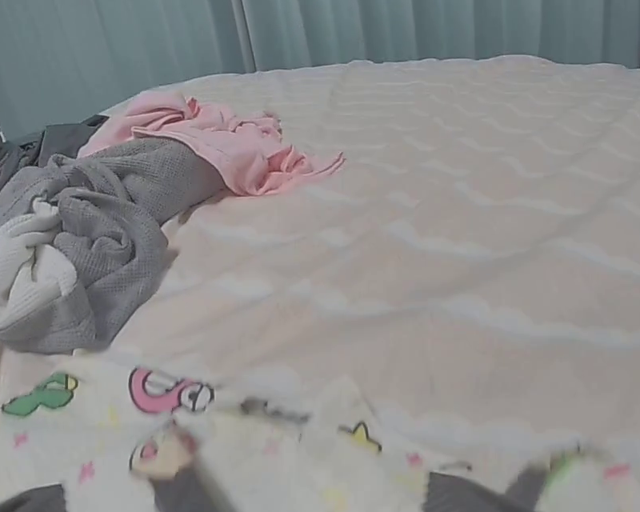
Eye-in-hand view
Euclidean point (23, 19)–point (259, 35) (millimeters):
1208
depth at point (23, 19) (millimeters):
1487
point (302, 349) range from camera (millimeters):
228
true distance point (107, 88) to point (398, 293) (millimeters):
1856
